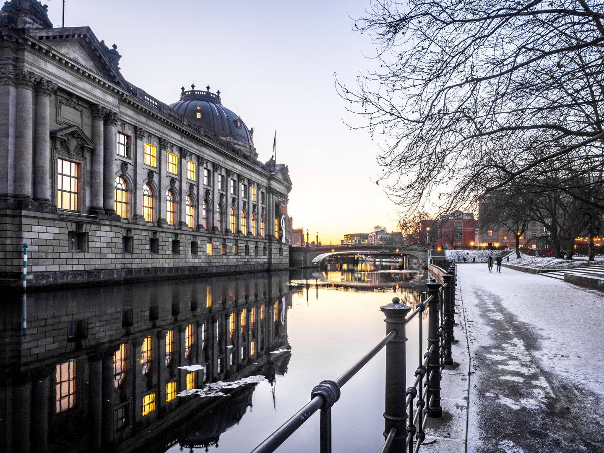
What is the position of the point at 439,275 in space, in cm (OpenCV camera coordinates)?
(1058, 379, 3362)

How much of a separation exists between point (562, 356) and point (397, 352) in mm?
6149

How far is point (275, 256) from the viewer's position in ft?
214

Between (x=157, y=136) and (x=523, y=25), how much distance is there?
3445cm

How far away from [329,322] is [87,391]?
31.2 feet

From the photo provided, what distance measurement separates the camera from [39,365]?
857cm

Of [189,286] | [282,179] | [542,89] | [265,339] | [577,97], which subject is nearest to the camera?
[542,89]

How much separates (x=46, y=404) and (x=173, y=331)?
5910 millimetres

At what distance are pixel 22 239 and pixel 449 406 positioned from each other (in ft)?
80.8

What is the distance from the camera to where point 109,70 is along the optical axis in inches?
1190

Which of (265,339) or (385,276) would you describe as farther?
(385,276)

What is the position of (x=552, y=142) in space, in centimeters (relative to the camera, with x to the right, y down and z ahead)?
(655, -219, 1142)

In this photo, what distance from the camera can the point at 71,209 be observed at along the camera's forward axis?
90.6ft

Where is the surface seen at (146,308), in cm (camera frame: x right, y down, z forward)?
(-607, 320, 1705)

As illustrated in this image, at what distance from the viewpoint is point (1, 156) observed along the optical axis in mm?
23594

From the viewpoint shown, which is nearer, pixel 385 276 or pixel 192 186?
pixel 192 186

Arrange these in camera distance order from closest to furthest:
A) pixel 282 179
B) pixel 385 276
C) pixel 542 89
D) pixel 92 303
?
pixel 542 89, pixel 92 303, pixel 385 276, pixel 282 179

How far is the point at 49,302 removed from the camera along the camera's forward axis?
1823cm

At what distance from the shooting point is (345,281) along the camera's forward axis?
142 feet

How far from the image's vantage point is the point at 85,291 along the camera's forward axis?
2361cm

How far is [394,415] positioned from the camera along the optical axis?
3.28 metres

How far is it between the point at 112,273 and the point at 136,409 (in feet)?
83.1

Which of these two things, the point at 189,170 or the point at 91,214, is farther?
the point at 189,170
